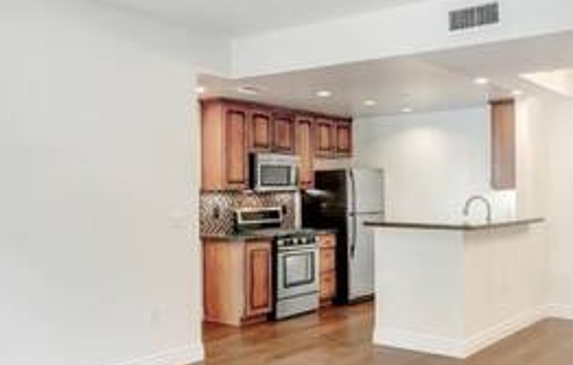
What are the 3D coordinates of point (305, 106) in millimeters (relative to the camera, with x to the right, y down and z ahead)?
(223, -858, 7396)

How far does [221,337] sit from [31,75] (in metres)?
3.07

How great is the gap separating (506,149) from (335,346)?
9.05 feet

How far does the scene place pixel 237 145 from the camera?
22.6ft

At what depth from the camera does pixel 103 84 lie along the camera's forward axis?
465cm

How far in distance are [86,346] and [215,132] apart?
295cm

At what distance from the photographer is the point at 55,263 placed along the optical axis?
14.1ft

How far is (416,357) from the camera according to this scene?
5211 mm

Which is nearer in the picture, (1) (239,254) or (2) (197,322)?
(2) (197,322)

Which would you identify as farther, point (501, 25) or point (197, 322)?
point (197, 322)

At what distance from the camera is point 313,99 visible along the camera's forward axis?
22.5 feet

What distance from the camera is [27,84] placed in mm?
4206

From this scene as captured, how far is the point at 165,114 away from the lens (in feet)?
16.7

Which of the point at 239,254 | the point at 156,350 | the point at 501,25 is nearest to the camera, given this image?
the point at 501,25

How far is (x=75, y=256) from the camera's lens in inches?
174

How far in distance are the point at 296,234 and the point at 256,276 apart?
71cm

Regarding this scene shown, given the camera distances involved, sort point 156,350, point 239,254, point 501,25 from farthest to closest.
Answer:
point 239,254 > point 156,350 > point 501,25

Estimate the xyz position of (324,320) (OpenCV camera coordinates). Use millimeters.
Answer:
(429, 1542, 6885)

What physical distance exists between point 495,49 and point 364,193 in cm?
374

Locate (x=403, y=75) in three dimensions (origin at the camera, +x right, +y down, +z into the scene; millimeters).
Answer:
(995, -887, 5411)

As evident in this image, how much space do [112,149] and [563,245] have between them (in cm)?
492

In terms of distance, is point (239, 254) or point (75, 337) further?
point (239, 254)

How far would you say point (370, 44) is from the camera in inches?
187
